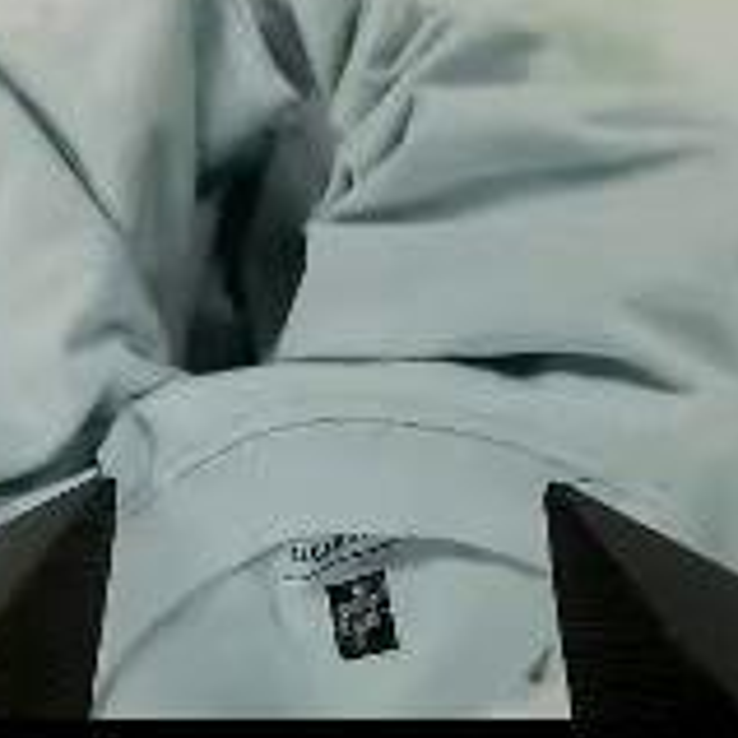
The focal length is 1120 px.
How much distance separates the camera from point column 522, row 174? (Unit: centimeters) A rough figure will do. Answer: Estimated at 30 centimeters.
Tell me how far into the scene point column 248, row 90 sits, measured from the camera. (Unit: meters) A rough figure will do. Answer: 0.31 meters, roughly.
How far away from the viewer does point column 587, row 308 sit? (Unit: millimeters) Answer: I'd say 294 millimeters.
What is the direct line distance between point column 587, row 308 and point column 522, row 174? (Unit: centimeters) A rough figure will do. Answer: Best guess: 4 centimeters.
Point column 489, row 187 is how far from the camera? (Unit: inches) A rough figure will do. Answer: Around 12 inches.
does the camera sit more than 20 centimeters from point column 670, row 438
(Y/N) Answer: Y
